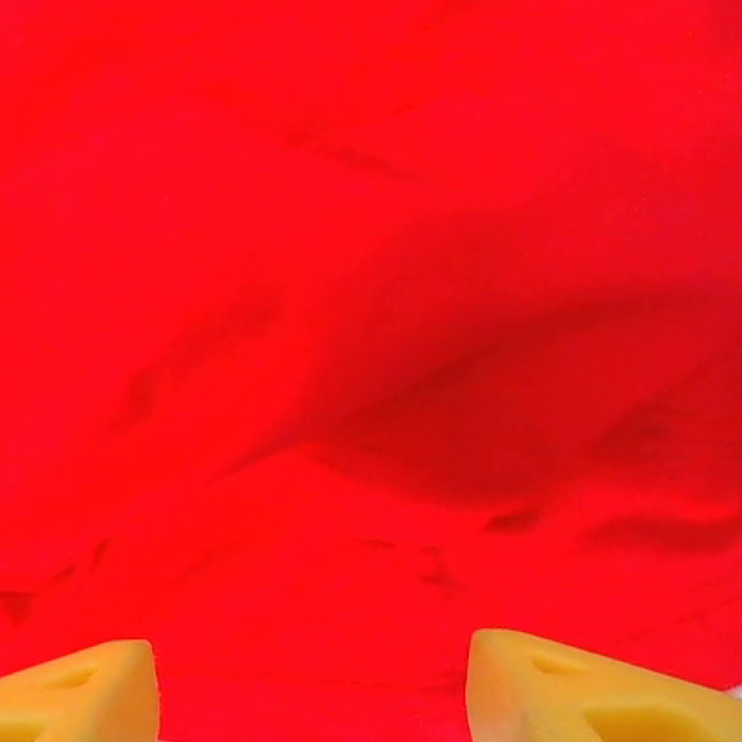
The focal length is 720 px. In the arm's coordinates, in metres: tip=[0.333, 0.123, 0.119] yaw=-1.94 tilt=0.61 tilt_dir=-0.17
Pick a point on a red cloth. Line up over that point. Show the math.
Red cloth: at (176, 319)
Where the gripper would land: (360, 588)
Offset right in the image: about -0.038 m
Offset up in the image: about 0.065 m
Image right, in the arm's axes = (cos(yaw), sin(yaw)) = (cos(-1.94), sin(-1.94)) = (-0.361, -0.933)
Image up, in the arm's axes = (-sin(yaw), cos(yaw)) = (0.933, -0.361)
Move = offset right * image right + offset up * image up = -0.038 * (-0.361, -0.933) + 0.065 * (0.933, -0.361) = (0.074, 0.012) m
Goal = tip + move = (0.333, 0.123) + (0.074, 0.012) = (0.407, 0.135) m
Length of the move = sqrt(0.074^2 + 0.012^2) = 0.075 m
Already lined up (within 0.02 m)? 0.075 >= 0.02, so no
